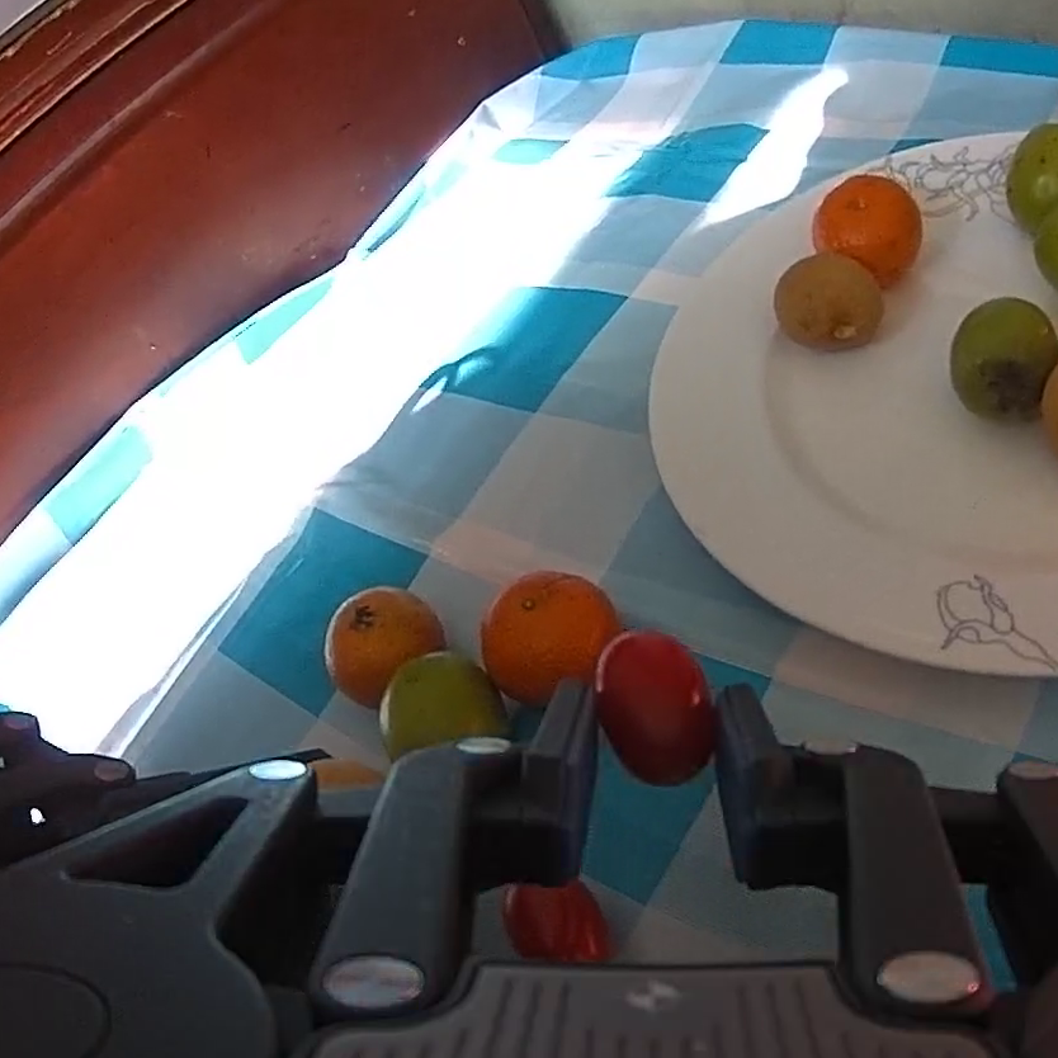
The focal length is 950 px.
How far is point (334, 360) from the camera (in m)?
0.364
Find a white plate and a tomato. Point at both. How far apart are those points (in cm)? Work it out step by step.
White plate: pixel (926, 530), depth ≈ 20.7 cm
Tomato: pixel (659, 719), depth ≈ 13.3 cm
Gap across the image ≈ 6.5 cm
Depth gap = 20.7 - 13.3 = 7.4 cm
Total distance = √(gap across the image² + depth gap²) = √(6.5² + 7.4²) = 9.8 cm
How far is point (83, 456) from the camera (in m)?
0.346
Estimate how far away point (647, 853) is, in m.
0.186
